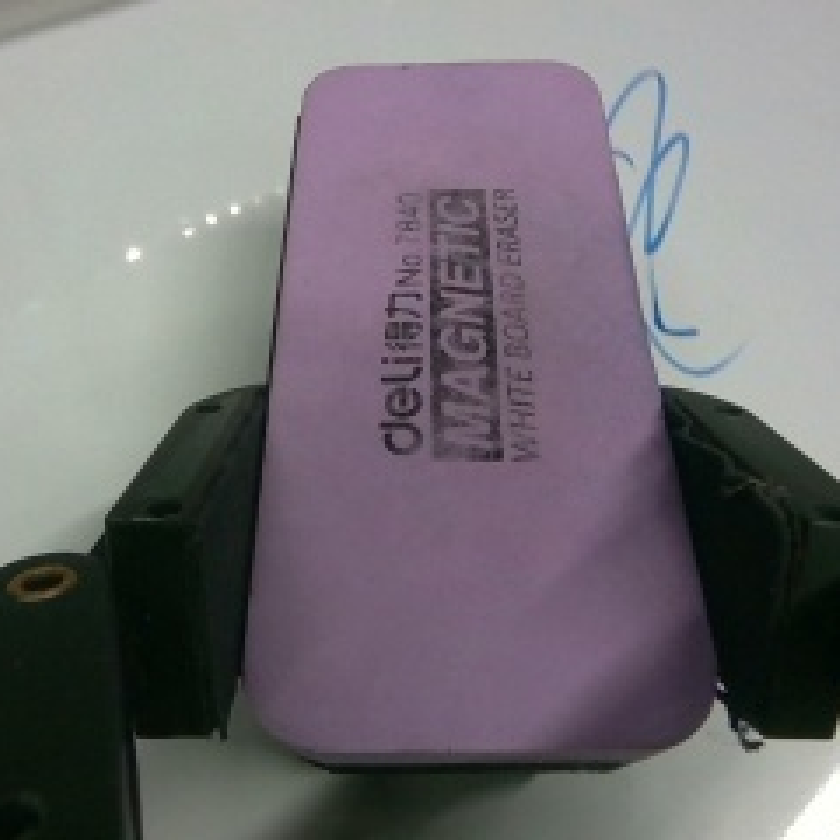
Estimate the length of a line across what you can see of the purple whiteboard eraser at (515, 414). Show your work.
Actual span ≈ 4.5 cm
Opposite edges: (271, 414), (659, 414)
Span in the image = 659 - 271 = 388 px
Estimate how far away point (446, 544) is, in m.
0.081
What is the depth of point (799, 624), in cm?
6.8
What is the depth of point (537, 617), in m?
0.078
